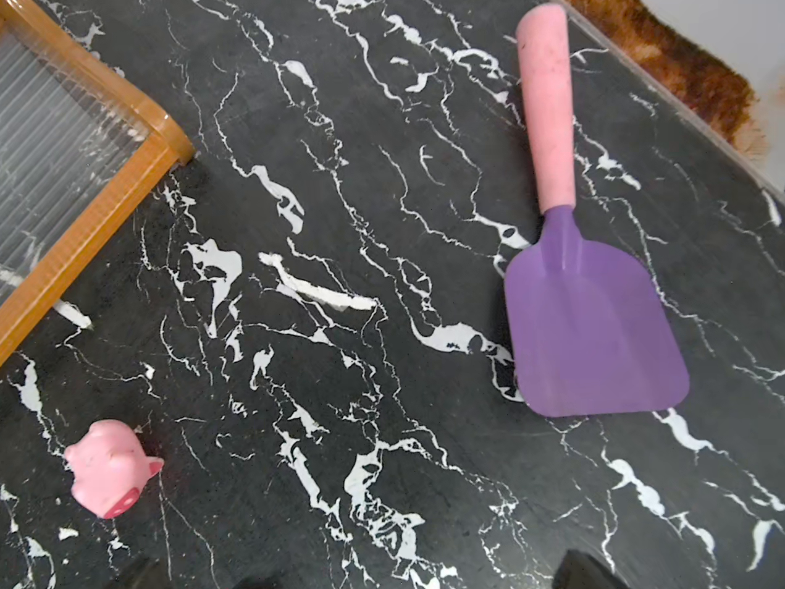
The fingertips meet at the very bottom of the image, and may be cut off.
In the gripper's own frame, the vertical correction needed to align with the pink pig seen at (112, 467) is 0.049 meters down.
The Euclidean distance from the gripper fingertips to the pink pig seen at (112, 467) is 0.155 meters.
